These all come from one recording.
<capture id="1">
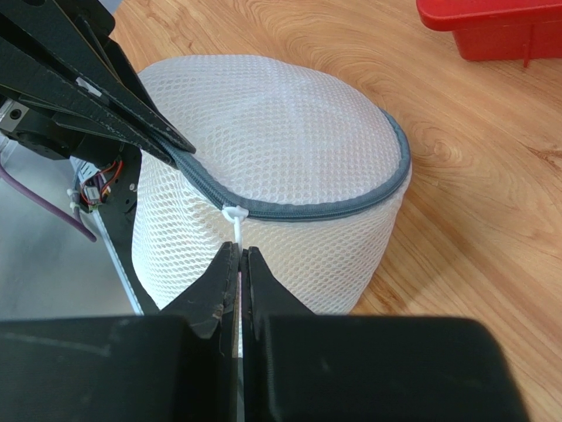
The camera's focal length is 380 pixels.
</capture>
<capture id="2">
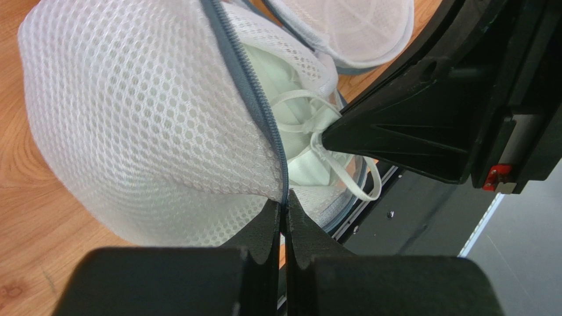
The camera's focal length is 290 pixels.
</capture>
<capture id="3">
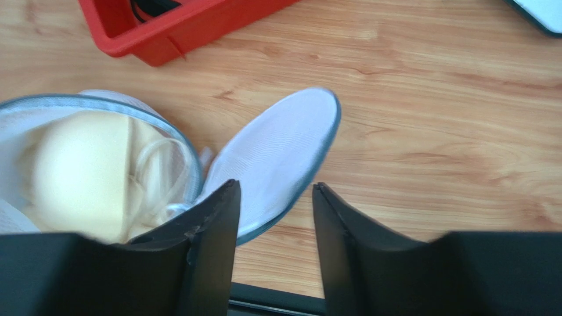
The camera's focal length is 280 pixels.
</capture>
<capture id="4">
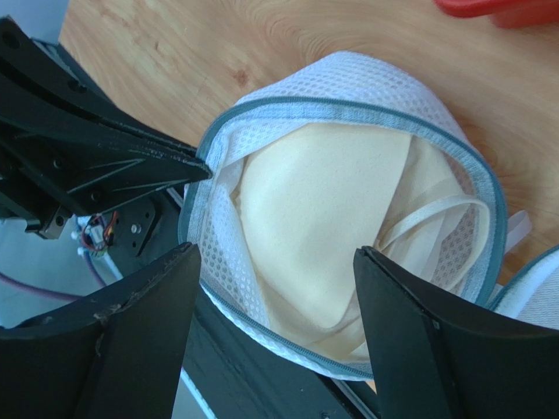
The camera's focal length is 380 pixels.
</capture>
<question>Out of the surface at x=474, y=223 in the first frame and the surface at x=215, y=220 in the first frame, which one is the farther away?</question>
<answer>surface at x=474, y=223 in the first frame</answer>
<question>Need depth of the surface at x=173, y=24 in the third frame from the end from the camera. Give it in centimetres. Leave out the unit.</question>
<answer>12.5</answer>
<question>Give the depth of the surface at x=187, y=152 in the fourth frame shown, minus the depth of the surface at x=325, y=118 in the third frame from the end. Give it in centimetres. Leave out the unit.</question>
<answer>3.7</answer>
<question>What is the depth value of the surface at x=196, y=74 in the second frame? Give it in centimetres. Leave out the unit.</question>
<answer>12.4</answer>
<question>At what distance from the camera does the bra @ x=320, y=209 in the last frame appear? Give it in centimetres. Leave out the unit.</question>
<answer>18.8</answer>
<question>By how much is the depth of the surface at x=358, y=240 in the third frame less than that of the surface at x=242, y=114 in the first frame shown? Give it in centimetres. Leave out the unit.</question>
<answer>11.4</answer>
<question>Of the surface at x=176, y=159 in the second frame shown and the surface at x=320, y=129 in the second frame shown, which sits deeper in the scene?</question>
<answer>surface at x=320, y=129 in the second frame shown</answer>
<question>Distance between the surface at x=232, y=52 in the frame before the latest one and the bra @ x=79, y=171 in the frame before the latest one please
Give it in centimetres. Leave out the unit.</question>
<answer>20.1</answer>
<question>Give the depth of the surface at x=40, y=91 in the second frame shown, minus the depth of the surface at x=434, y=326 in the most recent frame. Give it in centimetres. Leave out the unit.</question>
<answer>6.8</answer>
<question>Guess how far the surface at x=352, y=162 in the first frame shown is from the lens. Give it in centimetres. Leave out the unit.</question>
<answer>18.6</answer>
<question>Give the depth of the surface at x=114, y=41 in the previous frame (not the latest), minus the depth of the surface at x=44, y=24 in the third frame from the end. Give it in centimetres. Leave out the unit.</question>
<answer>12.9</answer>
